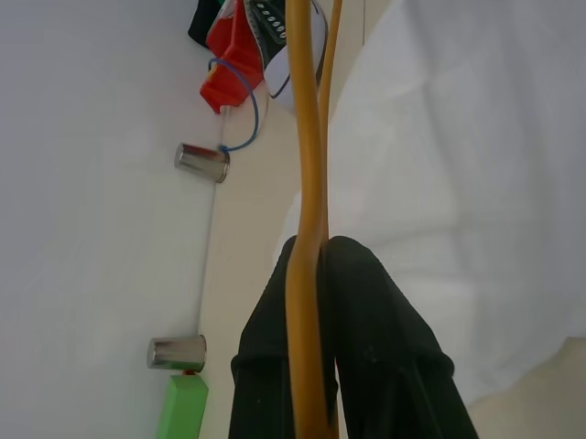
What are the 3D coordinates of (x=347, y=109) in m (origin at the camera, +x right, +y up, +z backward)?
(0.054, 0.110, -0.353)

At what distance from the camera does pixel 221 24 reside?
0.600m

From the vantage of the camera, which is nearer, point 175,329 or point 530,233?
point 530,233

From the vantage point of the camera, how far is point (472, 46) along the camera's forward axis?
0.801 feet

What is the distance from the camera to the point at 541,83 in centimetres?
20.0

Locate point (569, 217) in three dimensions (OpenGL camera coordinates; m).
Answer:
(0.140, 0.002, -0.180)

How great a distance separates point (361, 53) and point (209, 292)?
1.443 ft

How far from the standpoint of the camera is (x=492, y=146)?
221mm

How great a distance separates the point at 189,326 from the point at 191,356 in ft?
0.229

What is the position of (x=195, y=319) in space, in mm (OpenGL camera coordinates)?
(-171, -173, -632)

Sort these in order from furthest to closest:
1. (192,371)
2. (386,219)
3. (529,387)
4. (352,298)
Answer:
(192,371) → (386,219) → (529,387) → (352,298)

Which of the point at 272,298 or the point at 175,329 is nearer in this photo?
the point at 272,298

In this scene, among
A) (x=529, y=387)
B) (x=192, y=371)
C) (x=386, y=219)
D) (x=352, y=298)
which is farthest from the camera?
(x=192, y=371)

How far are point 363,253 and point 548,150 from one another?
0.176 meters

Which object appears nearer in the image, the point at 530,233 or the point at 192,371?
the point at 530,233

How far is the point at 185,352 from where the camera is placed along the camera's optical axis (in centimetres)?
56.6

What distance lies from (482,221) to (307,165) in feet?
0.604

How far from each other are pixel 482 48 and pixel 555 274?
0.153 meters

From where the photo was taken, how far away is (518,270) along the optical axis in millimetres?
196

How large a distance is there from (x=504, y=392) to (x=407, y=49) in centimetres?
25.7

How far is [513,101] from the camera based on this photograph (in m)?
0.214

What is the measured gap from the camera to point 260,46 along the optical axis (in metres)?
0.457

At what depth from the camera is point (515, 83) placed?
0.703 feet
